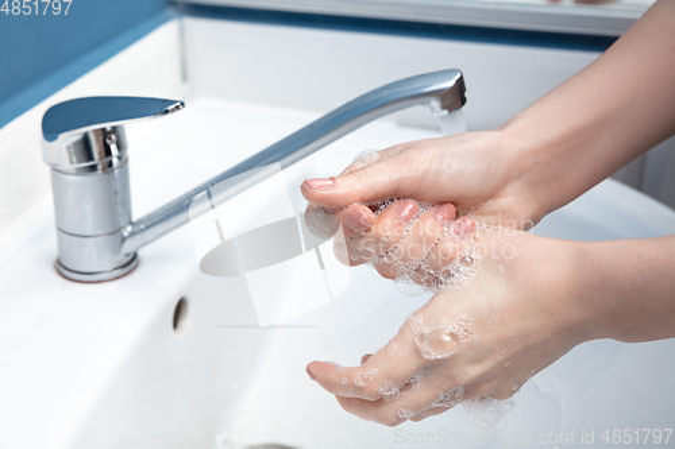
Question: Would the faucet handle lever located at <95, 128> go between two walls 3 centimetres apart?
Answer: no

Question: What size is the curved faucet spout along its longest edge? Spell it out.
Answer: twenty-three centimetres

Question: The chrome faucet — real length? Spell it out.
Answer: twenty-seven centimetres

Question: Depth reading at the curved faucet spout? Spell it out.
Answer: fifty-nine centimetres

